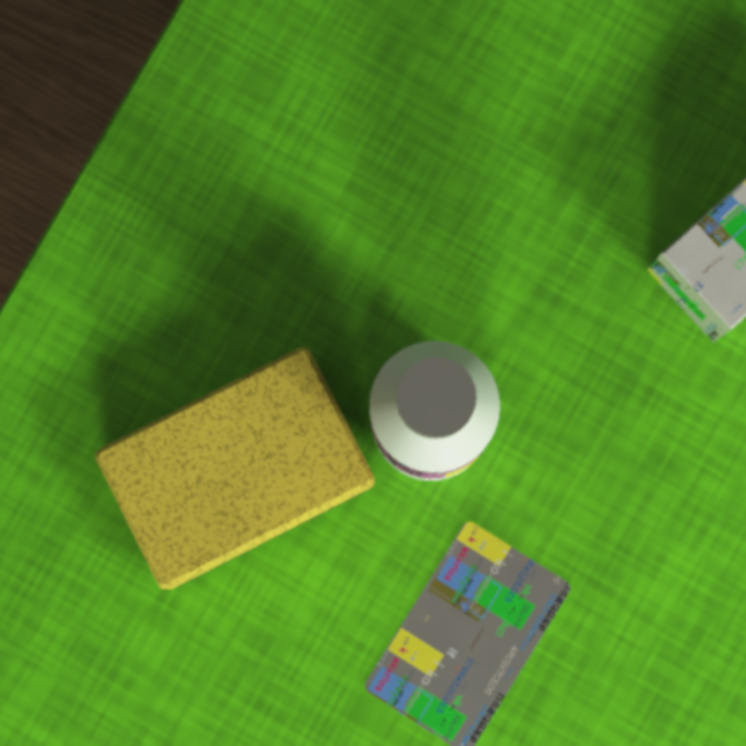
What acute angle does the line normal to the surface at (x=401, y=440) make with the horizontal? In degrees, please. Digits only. 27
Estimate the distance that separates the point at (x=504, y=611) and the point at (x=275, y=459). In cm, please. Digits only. 12.0
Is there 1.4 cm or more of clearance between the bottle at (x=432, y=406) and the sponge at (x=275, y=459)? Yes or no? No
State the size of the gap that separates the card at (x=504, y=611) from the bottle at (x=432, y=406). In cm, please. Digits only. 2.1
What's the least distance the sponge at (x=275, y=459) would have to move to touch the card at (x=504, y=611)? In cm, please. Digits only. 4.2
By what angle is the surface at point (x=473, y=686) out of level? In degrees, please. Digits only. 0
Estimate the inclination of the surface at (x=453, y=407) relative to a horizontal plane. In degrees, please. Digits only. 0
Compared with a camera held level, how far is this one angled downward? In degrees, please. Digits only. 84
